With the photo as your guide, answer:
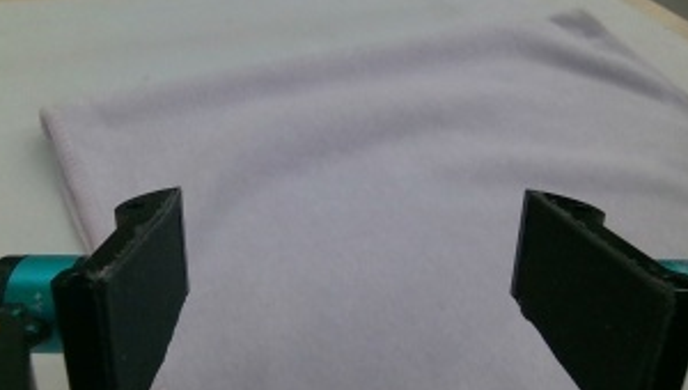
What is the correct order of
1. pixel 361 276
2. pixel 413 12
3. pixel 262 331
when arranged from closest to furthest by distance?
pixel 262 331
pixel 361 276
pixel 413 12

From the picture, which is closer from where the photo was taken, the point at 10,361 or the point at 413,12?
the point at 10,361

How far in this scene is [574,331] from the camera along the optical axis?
0.09m

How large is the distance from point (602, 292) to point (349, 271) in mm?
121

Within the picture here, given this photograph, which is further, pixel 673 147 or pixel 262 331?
pixel 673 147

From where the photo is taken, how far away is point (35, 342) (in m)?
0.07

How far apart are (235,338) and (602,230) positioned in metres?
0.12

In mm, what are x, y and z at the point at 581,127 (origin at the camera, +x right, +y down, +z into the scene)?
(140, -40, 307)

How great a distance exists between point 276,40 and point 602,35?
26.5 centimetres

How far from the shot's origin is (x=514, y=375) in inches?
7.18

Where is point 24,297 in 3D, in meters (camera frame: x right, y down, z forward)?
(-0.049, 0.016, 0.072)

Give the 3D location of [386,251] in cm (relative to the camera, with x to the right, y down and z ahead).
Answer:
(1.7, 2.3, 20.7)

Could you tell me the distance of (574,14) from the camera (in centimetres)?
42.2

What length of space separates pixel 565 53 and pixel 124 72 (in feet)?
0.97

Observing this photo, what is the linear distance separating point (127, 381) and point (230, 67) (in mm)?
223

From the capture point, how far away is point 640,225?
0.26 metres

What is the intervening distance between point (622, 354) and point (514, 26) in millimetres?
349

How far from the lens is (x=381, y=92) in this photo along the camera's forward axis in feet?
0.93

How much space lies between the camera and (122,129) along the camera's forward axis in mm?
219

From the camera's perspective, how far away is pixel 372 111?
10.62 inches

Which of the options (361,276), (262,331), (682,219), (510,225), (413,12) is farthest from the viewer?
(413,12)

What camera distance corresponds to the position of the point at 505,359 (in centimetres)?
18.6
